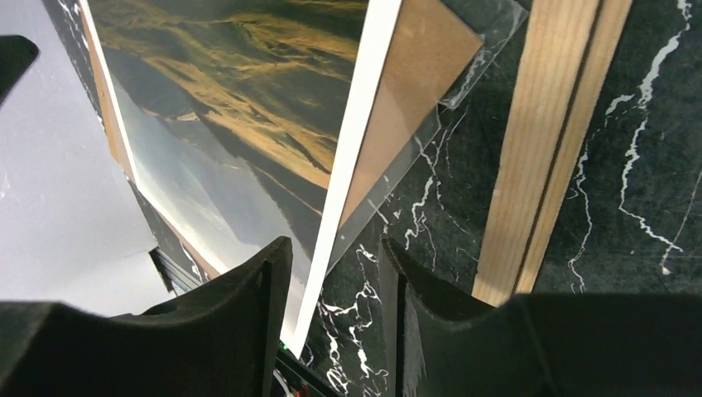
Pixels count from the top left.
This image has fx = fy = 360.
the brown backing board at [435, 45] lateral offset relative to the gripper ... 3.8 centimetres right
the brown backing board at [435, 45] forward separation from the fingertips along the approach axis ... 4.1 centimetres
